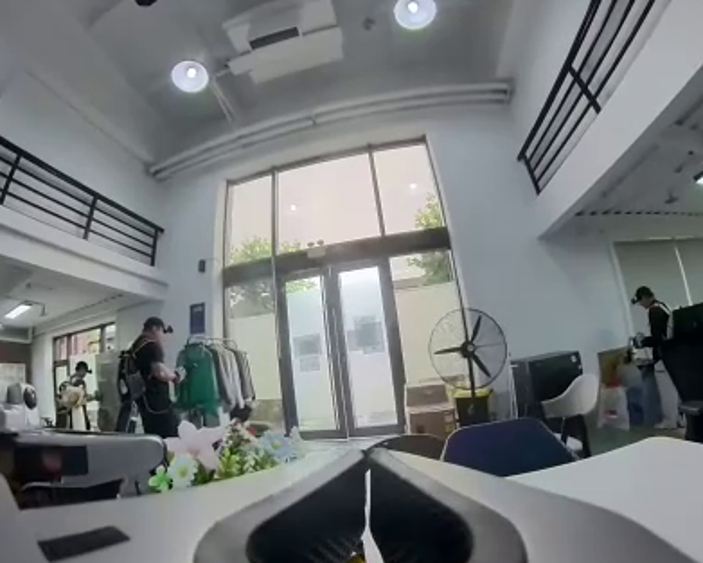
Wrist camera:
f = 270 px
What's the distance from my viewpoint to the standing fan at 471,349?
~2.3 m.

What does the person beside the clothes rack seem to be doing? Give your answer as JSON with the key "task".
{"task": "standing at the rack, seemingly handling something or the hanging clothes"}

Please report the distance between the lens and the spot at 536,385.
~2.1 m.

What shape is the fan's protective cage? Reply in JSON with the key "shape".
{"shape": "round"}

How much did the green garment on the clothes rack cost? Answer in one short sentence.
I can't tell its price from the photo.

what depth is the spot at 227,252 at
~4.3 m.

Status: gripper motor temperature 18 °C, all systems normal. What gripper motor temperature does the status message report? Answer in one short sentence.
The gripper motor temperature is 18 °C.

